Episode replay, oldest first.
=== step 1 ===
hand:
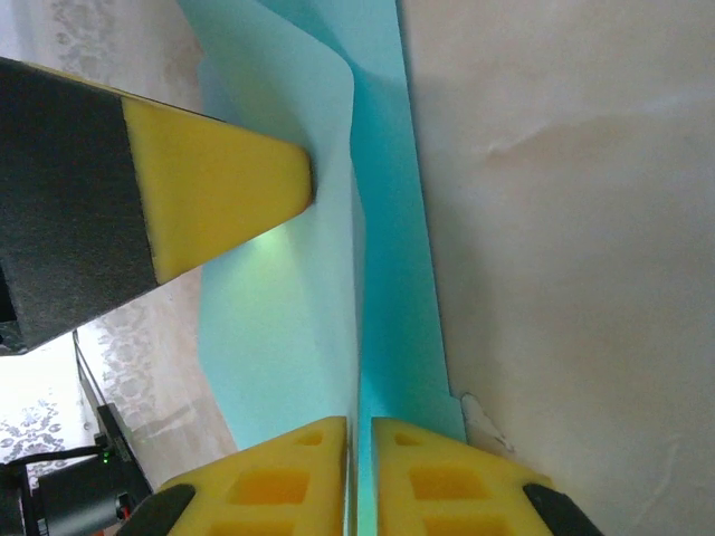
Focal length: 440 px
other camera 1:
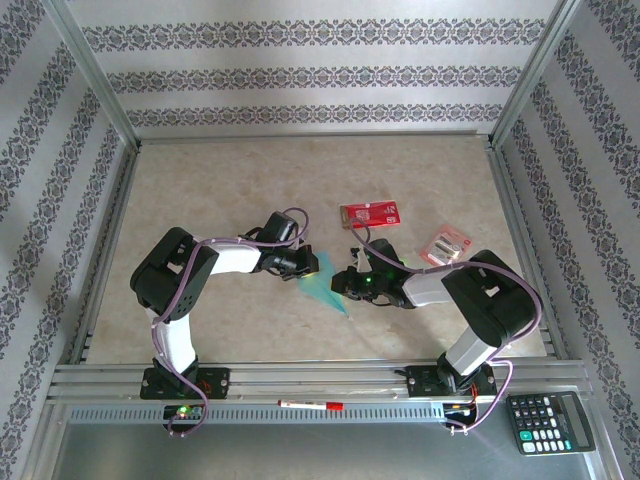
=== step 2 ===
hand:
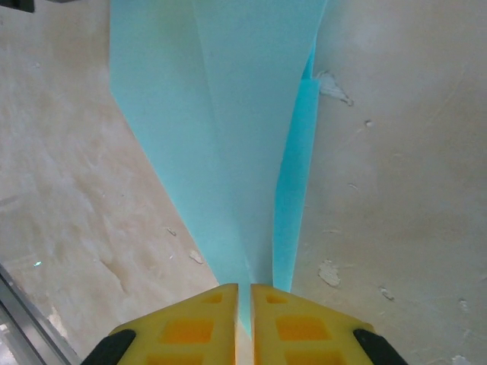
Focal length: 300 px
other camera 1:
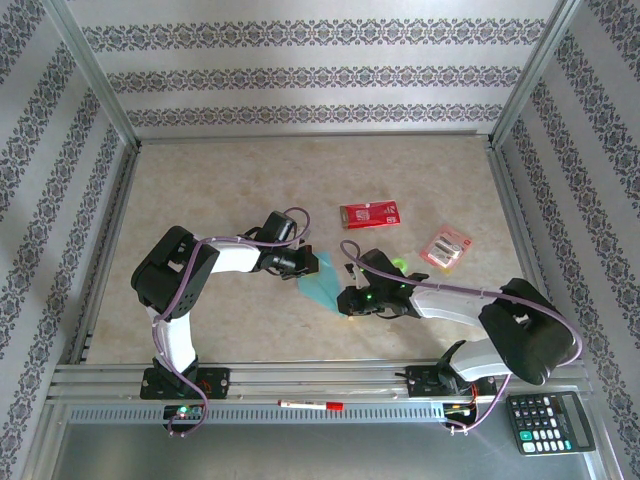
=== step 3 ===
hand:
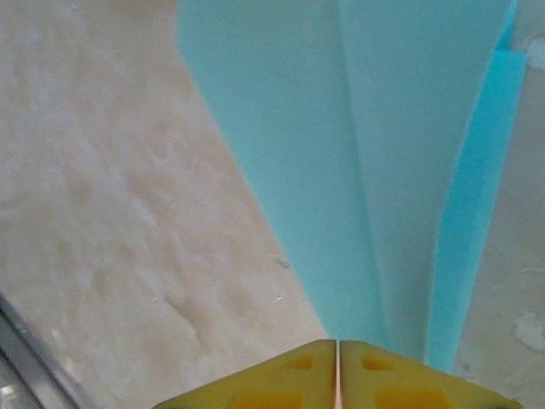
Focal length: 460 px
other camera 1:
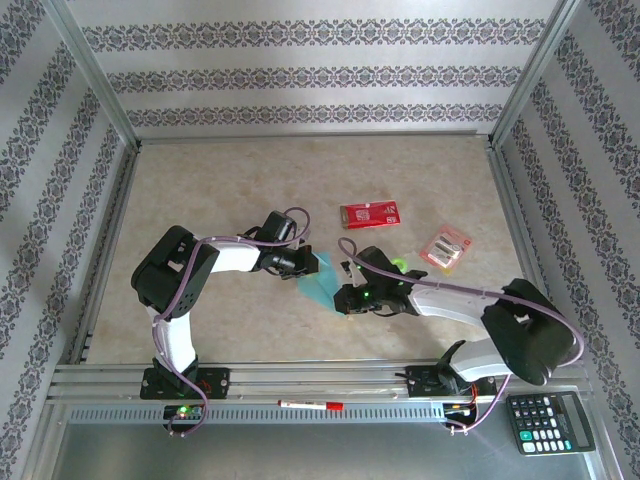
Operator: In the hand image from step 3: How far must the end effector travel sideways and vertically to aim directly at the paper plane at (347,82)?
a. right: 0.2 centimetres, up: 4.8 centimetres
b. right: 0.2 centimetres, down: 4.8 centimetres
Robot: a.
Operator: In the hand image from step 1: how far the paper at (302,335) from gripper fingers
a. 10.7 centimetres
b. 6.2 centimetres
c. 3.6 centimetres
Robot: c.
